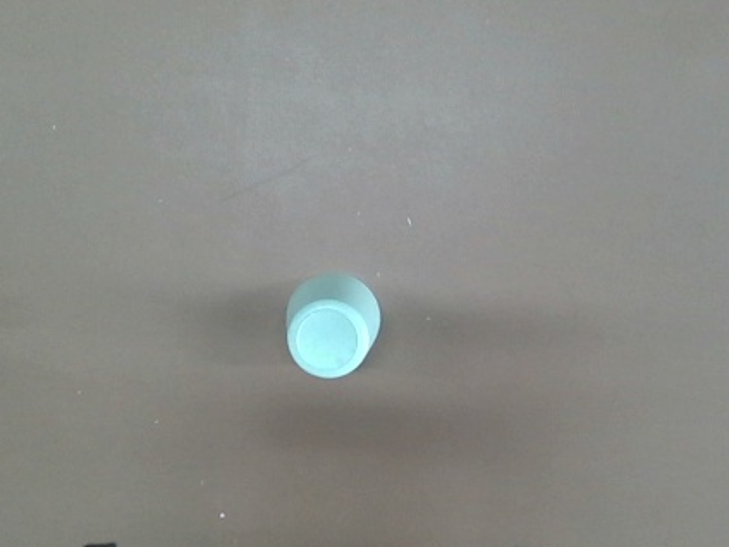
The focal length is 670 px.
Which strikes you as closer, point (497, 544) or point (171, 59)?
point (171, 59)

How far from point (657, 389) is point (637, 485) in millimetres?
87

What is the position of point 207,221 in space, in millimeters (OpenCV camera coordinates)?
(-125, -41, 534)

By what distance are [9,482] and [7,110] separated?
308 millimetres

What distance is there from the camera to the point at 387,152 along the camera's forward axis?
52.8 cm

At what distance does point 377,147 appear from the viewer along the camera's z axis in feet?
1.73

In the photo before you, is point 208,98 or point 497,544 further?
point 497,544

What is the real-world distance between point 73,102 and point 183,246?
13.7 centimetres

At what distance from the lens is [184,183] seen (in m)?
0.53

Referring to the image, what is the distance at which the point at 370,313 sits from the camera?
50.2cm

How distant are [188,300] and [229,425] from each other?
11.1 centimetres

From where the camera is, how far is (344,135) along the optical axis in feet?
1.73

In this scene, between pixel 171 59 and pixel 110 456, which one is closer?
pixel 171 59

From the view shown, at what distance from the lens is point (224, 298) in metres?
0.54

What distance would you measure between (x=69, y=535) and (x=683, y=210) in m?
0.58

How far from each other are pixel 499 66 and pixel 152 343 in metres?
0.35

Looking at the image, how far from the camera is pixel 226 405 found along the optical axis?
1.805 ft

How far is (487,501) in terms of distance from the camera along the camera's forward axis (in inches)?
22.02

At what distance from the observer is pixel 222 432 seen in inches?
21.77

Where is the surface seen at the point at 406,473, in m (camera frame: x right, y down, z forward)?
(0.036, 0.171, 0.557)

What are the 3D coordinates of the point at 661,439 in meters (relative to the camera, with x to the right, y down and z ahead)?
(0.252, 0.141, 0.553)
